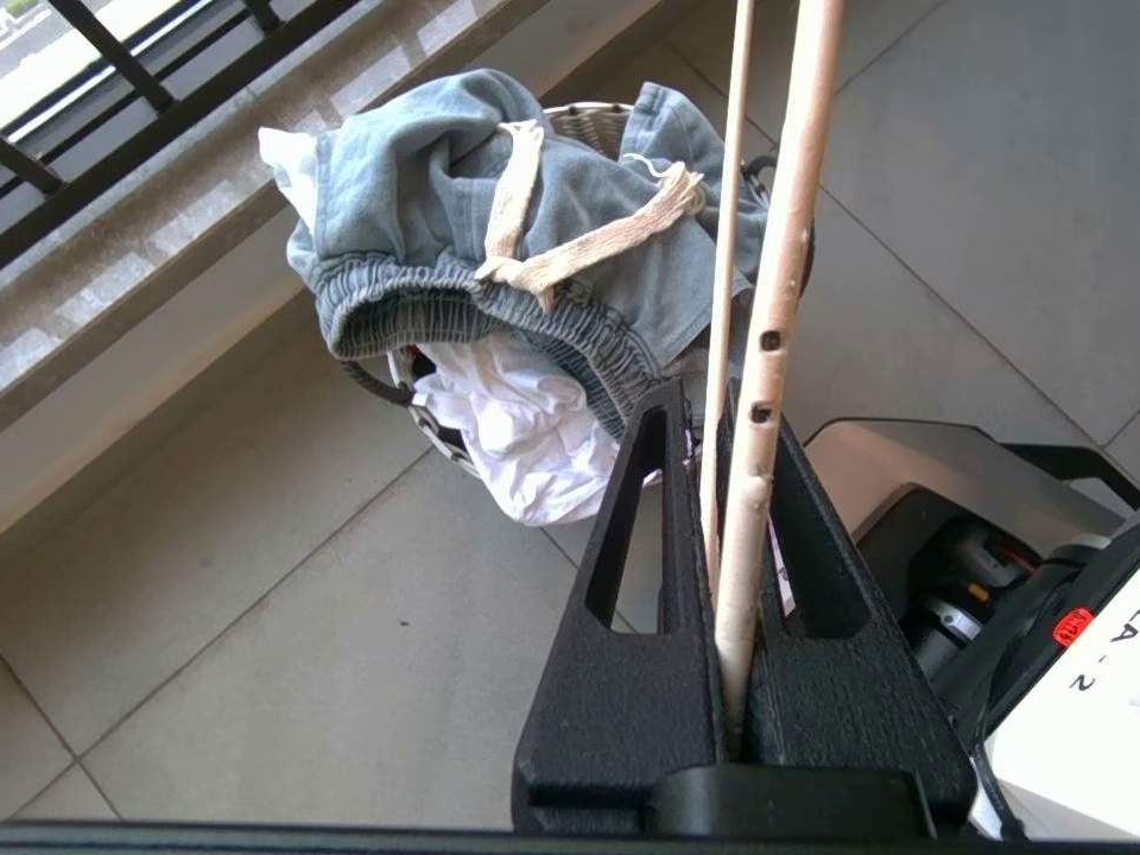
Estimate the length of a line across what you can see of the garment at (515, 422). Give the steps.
Physical size ≈ 11.0 cm
Edges: (472, 457), (571, 378)
Apparent size = √((571 - 472)² + (457 - 378)²) = 127 px
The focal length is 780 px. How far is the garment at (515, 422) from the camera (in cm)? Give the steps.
Distance from the camera = focal length × physical size / apparent size = 780 × 11.0 / 127 = 67.6 cm
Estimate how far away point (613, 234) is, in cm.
58.6
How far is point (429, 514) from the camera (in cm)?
100.4
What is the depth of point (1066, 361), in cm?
104.0
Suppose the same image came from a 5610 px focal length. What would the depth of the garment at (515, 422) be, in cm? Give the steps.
Distance from the camera = focal length × physical size / apparent size = 5610 × 11.0 / 127 = 485.9 cm
